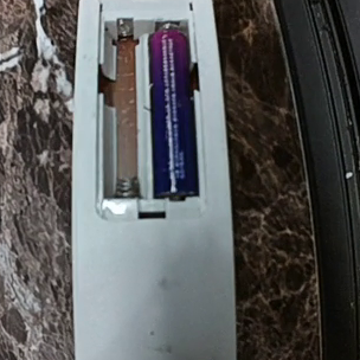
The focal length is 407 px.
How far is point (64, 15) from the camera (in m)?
0.158
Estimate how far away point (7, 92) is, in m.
0.172
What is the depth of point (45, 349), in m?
0.158
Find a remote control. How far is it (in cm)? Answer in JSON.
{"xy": [154, 300], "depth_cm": 8.3}
